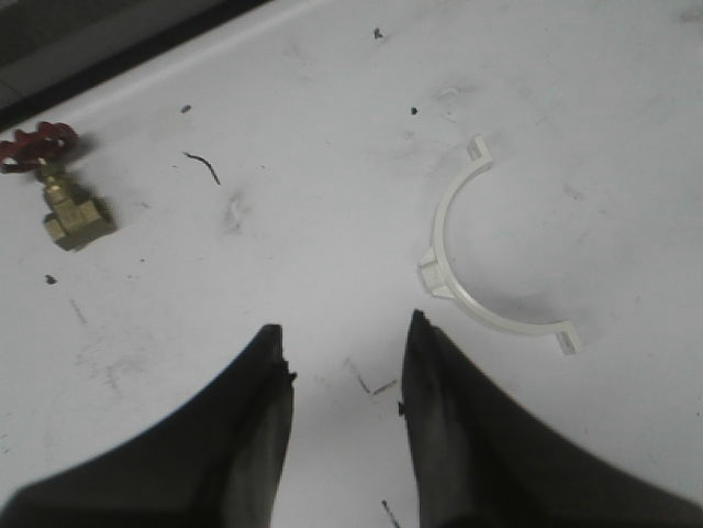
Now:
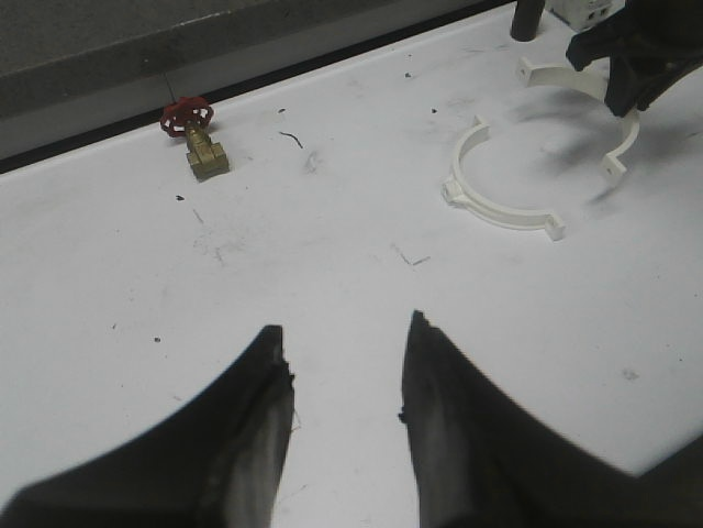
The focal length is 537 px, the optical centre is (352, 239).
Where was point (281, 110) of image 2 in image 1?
[186, 108]
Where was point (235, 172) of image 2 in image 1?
[125, 230]
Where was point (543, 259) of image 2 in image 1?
[546, 385]
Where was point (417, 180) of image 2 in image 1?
[384, 246]
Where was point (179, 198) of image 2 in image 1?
[50, 280]
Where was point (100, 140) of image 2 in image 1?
out of view
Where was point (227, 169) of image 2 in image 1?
[114, 227]
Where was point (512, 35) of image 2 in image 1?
out of view
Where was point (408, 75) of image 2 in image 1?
[377, 33]
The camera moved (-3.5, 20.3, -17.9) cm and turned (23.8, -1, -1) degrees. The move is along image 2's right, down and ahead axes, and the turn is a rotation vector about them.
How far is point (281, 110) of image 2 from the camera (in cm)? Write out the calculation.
Match in image 1: (186, 108)
Lens distortion: small
With the camera's turn undone = (186, 108) rotated by (-23.8, 1, 1) degrees = (199, 332)
Parallax in y = 332 − 110 = 222 px
Pixels from centre = 332 − 239 = 93 px
Depth = (focal length × move down − pixels from centre × move ahead) ÷ parallax = (537 × 20.3 − 93 × (-17.9)) ÷ 222 = (10901.1 − (-1664.7)) ÷ 222 = 12565.8 ÷ 222 = 56.6 cm
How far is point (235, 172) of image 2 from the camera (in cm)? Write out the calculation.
Match in image 1: (125, 230)
Lens distortion: small
With the camera's turn undone = (125, 230) rotated by (-23.8, 1, 1) degrees = (116, 460)
Parallax in y = 460 − 172 = 288 px
Pixels from centre = 460 − 239 = 221 px
Depth = (focal length × move down − pixels from centre × move ahead) ÷ parallax = (537 × 20.3 − 221 × (-17.9)) ÷ 288 = (10901.1 − (-3955.9)) ÷ 288 = 14857 ÷ 288 = 51.6 cm
